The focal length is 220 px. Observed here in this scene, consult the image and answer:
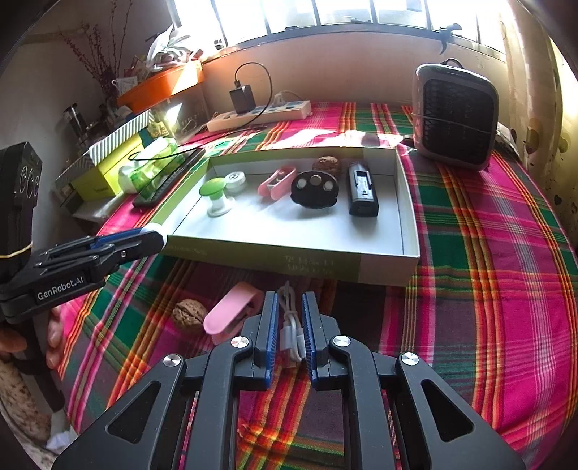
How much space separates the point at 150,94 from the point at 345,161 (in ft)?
1.79

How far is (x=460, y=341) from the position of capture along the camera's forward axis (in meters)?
0.11

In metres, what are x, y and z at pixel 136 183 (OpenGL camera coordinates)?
(-0.283, 0.111, -0.339)

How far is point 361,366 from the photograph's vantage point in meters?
0.06

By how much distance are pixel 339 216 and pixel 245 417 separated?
0.595 feet

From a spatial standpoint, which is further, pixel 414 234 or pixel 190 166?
pixel 190 166

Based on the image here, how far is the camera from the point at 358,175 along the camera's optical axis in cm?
20.6

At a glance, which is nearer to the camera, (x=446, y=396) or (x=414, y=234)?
(x=446, y=396)

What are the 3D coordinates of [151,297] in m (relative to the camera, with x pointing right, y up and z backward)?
(-0.135, -0.054, -0.187)

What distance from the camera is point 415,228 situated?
131 mm

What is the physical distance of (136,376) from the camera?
0.13m

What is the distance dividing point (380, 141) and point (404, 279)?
0.24 m

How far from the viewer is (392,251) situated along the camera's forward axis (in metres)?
0.17

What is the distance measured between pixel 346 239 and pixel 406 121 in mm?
339

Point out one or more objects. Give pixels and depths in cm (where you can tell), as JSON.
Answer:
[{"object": "coiled white USB cable", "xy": [291, 331]}, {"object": "small heater", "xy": [455, 116], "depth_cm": 17.2}, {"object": "green knob", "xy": [213, 188], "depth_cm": 22.3}, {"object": "pink clip", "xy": [276, 183], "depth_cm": 23.8}, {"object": "white cap", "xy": [235, 179], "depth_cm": 25.0}, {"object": "loose walnut", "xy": [189, 315], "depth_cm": 14.2}]

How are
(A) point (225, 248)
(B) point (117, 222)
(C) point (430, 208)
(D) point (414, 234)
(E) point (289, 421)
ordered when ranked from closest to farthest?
(E) point (289, 421) < (D) point (414, 234) < (A) point (225, 248) < (C) point (430, 208) < (B) point (117, 222)

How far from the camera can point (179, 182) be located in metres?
0.33

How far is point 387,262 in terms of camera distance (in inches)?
5.03
